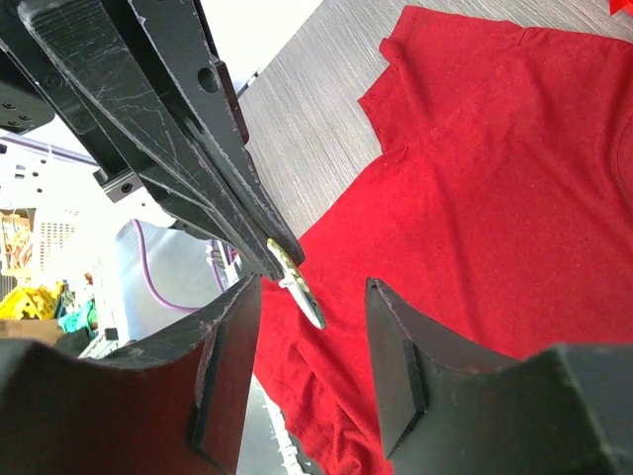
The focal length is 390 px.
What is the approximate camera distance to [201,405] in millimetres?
76

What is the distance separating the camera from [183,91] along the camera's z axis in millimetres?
143

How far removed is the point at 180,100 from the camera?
5.92 inches

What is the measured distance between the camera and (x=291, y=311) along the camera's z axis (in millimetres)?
551

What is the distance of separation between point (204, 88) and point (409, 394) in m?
0.130

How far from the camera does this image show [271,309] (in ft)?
1.886

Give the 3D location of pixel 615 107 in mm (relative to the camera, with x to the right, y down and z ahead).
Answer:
(273, -119, 352)

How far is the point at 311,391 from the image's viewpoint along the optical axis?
51.1cm

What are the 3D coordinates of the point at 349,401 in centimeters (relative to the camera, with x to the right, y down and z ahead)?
(3.8, 19.5, 45.9)

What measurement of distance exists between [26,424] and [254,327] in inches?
4.01

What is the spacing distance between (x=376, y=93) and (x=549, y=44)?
20.5 centimetres

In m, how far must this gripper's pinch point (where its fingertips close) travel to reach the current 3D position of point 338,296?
0.365

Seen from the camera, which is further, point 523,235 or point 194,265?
point 194,265

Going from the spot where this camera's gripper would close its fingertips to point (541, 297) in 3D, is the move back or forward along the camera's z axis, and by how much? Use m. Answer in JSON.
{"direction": "forward", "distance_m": 0.218}

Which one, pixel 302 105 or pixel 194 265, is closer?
pixel 302 105

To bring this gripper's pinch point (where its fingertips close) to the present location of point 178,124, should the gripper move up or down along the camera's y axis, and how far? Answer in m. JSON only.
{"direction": "up", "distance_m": 0.061}

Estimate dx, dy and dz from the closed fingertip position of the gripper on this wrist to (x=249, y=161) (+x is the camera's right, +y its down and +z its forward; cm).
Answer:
(-2.5, -4.8, 0.6)

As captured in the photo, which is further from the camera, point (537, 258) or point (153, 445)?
point (537, 258)

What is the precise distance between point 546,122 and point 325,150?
285 mm

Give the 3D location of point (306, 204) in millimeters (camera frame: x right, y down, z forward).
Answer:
(-18, -49, 577)

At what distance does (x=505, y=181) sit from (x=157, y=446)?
1.374 ft

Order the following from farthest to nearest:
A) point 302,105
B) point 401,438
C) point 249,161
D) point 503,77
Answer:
point 302,105, point 503,77, point 249,161, point 401,438

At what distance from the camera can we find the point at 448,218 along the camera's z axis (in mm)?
436

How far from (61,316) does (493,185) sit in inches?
115.37

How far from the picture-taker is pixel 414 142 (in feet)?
1.558

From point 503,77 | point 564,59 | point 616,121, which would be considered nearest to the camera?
point 616,121

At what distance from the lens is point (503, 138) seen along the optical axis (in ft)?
1.349
